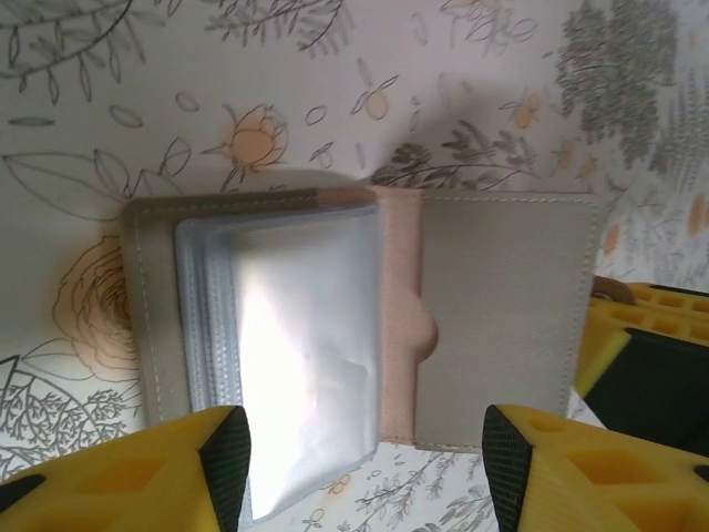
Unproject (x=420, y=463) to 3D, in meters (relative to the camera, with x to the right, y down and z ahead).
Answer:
(0.030, 0.095, 0.207)

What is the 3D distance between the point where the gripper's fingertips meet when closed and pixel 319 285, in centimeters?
4.9

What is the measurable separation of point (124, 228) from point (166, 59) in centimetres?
4.4

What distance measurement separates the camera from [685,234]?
384 millimetres

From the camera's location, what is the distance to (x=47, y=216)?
99mm

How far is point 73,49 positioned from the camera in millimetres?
96

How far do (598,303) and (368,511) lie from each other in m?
0.133

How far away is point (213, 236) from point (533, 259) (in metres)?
0.102

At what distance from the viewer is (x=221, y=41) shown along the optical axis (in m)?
0.114

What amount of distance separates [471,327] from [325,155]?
3.09 inches

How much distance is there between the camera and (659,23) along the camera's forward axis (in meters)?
0.271

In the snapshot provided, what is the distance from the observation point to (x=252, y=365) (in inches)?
4.79

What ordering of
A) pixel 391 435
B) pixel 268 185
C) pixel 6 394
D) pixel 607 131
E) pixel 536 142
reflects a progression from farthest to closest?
1. pixel 607 131
2. pixel 536 142
3. pixel 391 435
4. pixel 268 185
5. pixel 6 394

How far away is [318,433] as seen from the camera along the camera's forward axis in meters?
0.143

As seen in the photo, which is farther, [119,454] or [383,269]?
[383,269]

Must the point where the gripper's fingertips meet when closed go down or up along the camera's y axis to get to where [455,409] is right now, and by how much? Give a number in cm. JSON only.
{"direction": "down", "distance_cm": 2.1}

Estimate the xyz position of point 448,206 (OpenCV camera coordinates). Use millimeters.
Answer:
(31, -20, 148)

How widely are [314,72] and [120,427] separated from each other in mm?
118

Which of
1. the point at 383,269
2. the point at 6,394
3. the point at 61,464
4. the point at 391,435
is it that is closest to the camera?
the point at 61,464

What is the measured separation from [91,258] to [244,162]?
4.8 cm

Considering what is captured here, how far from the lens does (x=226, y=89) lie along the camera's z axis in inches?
4.64

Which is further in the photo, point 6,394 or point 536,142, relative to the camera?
point 536,142

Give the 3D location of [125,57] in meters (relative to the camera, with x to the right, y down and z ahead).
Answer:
(-0.056, -0.050, 0.102)

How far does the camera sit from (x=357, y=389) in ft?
0.497

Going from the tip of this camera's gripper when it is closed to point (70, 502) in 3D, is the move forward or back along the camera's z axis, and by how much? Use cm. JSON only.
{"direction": "back", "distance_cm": 3.7}

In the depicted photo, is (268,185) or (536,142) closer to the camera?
(268,185)

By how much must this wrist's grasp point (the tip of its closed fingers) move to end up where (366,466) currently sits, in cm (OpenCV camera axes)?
(0.2, 5.1, 9.0)
